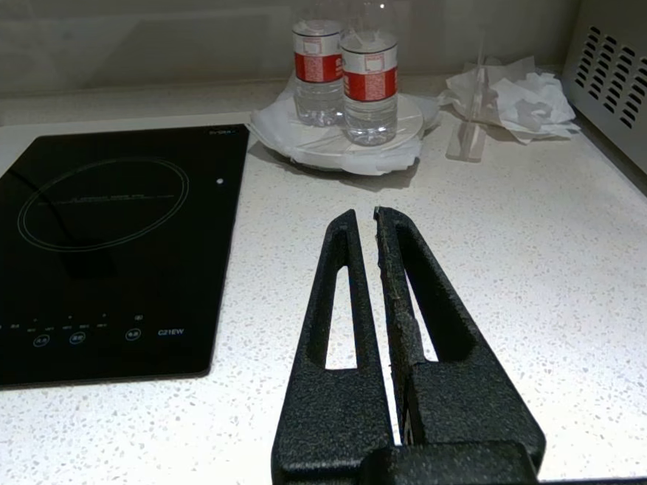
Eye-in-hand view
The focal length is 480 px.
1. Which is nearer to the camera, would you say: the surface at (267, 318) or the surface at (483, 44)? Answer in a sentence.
In the comparison between the surface at (267, 318) and the surface at (483, 44), the closer to the camera is the surface at (267, 318).
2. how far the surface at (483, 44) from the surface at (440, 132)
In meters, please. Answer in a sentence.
The actual distance between the surface at (483, 44) and the surface at (440, 132) is close to 0.168 m.
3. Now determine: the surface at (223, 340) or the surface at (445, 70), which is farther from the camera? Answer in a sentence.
Measured from the camera, the farther of the surface at (223, 340) and the surface at (445, 70) is the surface at (445, 70).
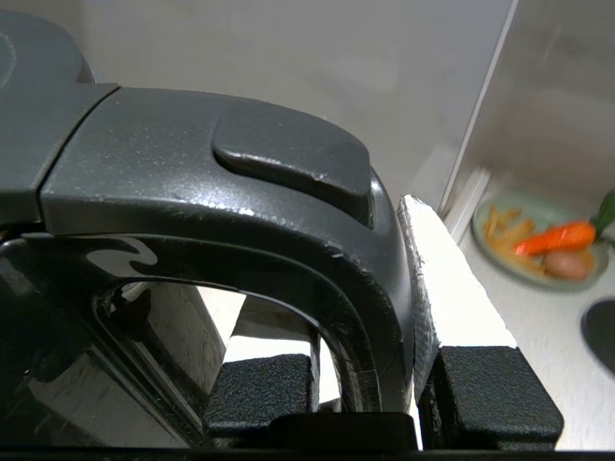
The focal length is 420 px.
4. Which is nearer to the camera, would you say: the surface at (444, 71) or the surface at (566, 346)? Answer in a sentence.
In the comparison between the surface at (444, 71) and the surface at (566, 346), the closer to the camera is the surface at (444, 71).
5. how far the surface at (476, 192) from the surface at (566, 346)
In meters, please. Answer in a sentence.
The actual distance between the surface at (476, 192) and the surface at (566, 346) is close to 0.265 m.
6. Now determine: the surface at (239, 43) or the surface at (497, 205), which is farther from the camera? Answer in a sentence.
Measured from the camera, the farther of the surface at (239, 43) and the surface at (497, 205) is the surface at (497, 205).
